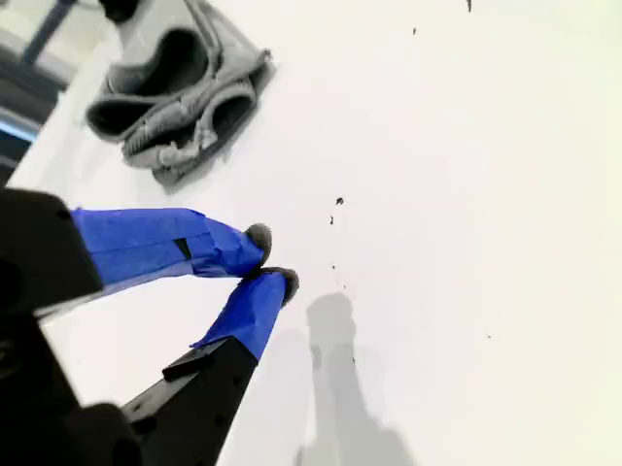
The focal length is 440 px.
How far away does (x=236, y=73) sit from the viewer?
25.2 centimetres

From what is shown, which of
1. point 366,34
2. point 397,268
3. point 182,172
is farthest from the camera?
point 182,172

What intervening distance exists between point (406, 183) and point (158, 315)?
154 millimetres

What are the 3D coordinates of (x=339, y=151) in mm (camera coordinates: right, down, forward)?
(11, -36, 194)

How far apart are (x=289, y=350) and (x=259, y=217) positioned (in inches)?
2.78

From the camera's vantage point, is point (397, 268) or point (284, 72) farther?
point (284, 72)

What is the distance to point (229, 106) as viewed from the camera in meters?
0.265

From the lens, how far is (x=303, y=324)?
6.81 inches

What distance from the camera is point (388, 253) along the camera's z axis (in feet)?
0.531

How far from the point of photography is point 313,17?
250mm

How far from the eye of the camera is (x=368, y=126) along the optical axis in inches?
7.44

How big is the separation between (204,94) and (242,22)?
97mm

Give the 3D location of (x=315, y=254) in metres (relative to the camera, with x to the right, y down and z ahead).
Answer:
(0.000, 0.009, 0.181)

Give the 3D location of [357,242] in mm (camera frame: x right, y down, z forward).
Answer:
(17, 4, 170)

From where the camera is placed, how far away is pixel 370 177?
0.178m

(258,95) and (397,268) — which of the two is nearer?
(397,268)

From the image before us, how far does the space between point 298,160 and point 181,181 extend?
0.111 m

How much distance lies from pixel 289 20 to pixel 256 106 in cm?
5.9

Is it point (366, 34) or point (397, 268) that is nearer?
point (397, 268)

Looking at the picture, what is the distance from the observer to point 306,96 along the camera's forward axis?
0.740ft

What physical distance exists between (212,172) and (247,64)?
66mm

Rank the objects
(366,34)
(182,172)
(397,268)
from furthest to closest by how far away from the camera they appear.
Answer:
(182,172) → (366,34) → (397,268)

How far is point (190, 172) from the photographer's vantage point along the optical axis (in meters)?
0.284
